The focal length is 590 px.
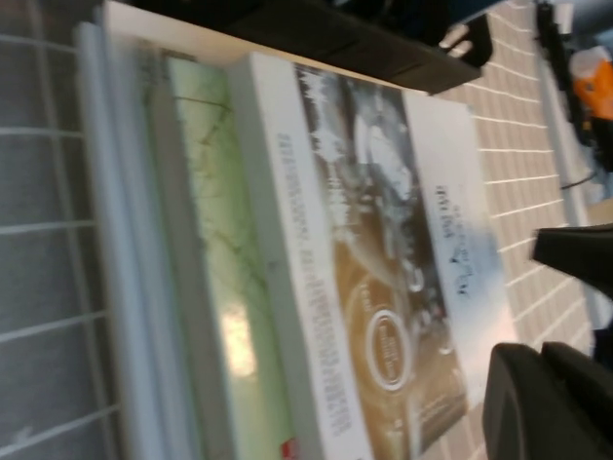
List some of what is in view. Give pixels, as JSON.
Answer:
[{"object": "pale green book", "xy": [224, 289]}]

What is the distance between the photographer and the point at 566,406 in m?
0.09

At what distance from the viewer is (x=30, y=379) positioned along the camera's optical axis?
0.23m

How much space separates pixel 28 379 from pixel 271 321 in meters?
0.10

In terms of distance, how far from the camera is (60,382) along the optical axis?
0.24m

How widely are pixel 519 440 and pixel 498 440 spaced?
24mm

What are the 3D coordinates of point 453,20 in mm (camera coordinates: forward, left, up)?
(421, -104, 148)

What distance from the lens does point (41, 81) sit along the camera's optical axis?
0.27m

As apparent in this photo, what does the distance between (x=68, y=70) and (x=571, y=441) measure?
268 mm

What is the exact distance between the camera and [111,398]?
252 millimetres

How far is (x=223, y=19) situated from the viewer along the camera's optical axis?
298 millimetres

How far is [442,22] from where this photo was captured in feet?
1.39

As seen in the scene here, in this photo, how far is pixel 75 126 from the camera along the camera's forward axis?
27.2 cm

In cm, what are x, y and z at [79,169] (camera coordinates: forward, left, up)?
(26.9, 10.3, 2.8)

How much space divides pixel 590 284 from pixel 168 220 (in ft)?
1.06

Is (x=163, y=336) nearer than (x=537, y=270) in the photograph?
Yes

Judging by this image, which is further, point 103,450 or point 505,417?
point 103,450

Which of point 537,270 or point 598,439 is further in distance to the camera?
point 537,270
